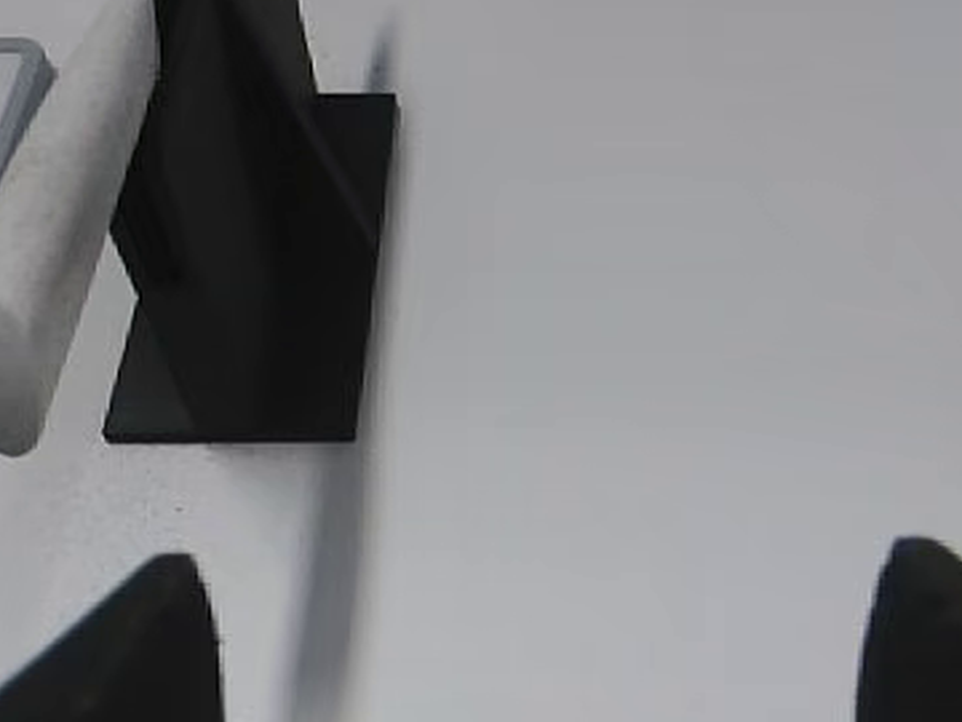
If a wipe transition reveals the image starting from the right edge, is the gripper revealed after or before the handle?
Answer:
Before.
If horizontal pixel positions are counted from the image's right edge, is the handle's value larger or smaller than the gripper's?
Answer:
Larger.
